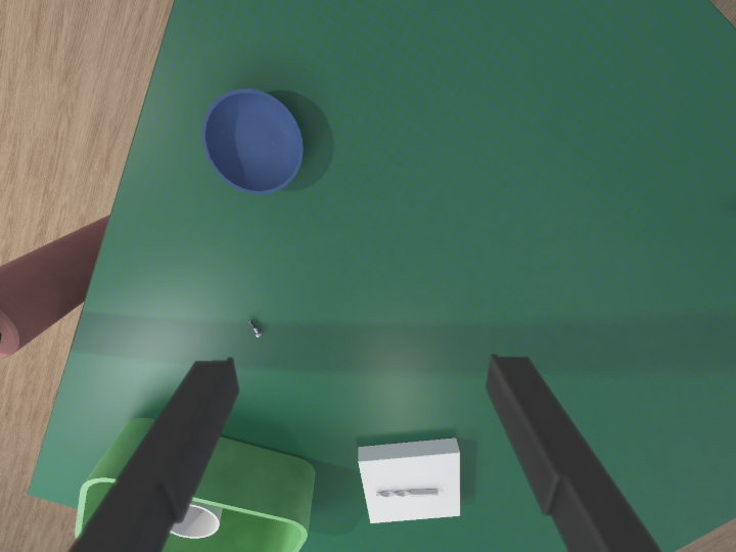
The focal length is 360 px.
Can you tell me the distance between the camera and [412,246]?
1.234 ft

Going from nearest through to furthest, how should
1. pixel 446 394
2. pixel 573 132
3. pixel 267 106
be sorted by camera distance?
pixel 267 106, pixel 573 132, pixel 446 394

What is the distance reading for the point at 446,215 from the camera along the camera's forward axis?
0.361 metres

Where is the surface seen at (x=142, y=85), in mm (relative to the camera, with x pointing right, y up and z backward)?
(-556, 470, -879)

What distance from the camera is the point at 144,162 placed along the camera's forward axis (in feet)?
1.094

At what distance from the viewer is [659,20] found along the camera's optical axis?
290mm

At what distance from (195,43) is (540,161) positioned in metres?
0.319

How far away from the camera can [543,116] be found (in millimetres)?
321

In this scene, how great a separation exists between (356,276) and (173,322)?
0.222m

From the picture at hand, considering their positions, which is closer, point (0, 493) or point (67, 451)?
point (67, 451)

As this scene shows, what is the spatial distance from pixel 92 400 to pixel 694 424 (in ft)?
2.710

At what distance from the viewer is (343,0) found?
281 mm

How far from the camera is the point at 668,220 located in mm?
367

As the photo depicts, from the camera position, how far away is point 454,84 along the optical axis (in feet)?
1.011

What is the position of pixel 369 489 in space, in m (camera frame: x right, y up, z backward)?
(0.002, -0.311, -0.521)

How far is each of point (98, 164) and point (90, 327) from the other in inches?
30.26

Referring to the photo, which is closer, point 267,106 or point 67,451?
point 267,106
